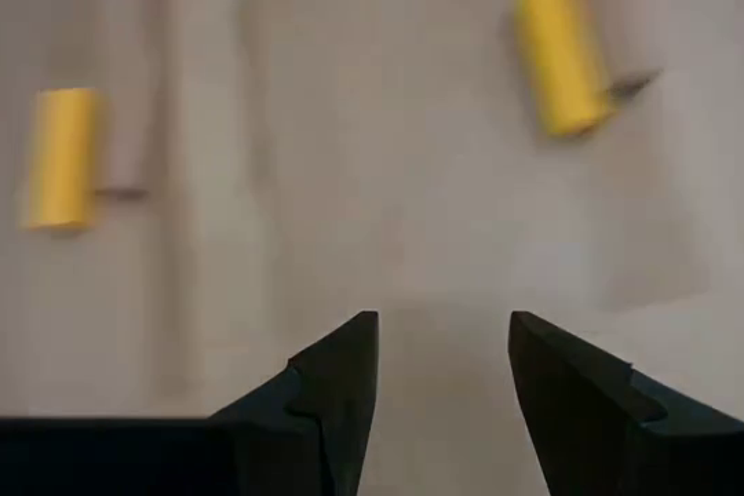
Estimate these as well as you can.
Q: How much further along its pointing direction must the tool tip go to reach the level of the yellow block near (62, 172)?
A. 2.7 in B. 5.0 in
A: B.
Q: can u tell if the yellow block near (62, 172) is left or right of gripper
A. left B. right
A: A.
